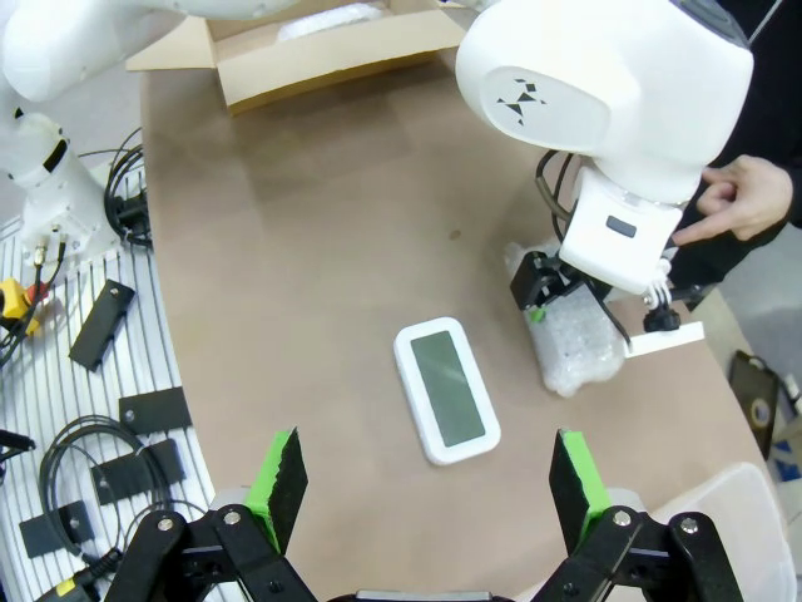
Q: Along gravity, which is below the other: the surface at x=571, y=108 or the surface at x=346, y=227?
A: surface at x=346, y=227
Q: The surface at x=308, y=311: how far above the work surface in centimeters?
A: 0.0
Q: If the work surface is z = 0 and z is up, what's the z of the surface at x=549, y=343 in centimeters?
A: 4.1
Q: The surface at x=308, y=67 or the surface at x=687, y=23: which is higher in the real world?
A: surface at x=687, y=23
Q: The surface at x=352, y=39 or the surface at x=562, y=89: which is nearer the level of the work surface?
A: surface at x=352, y=39
